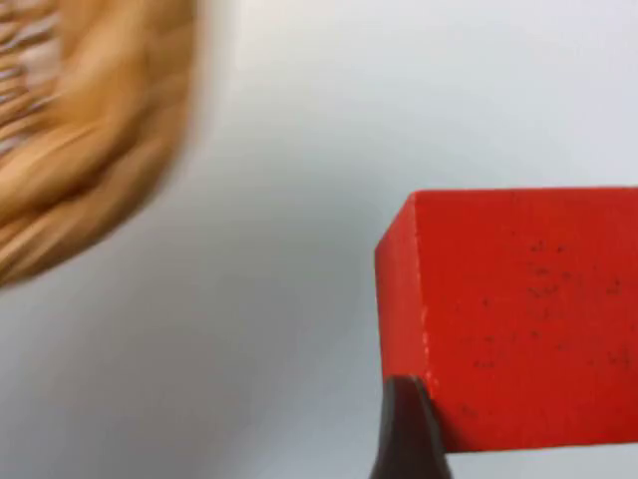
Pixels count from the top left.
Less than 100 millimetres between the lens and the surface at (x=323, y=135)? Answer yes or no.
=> no
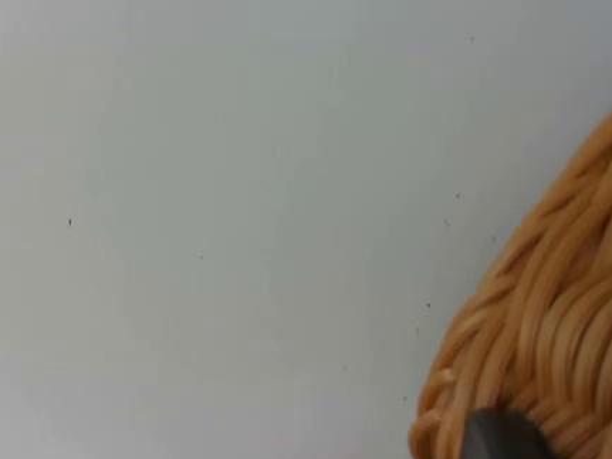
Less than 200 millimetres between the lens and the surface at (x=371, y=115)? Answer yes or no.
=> no
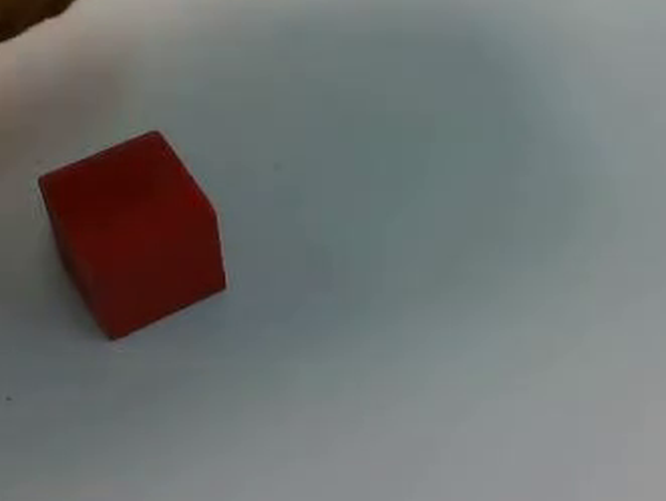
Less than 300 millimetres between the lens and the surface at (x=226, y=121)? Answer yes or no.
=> no
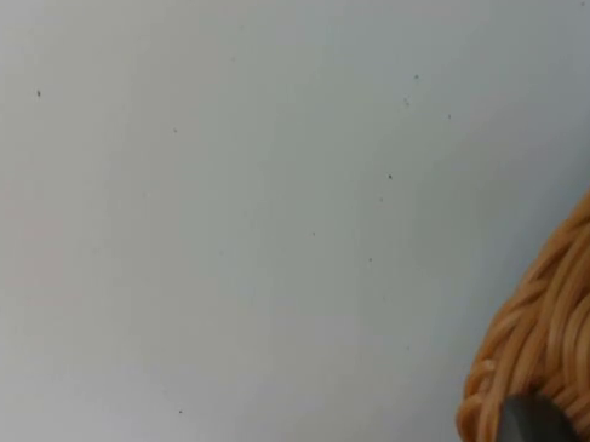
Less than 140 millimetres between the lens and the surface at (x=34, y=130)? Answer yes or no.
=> no
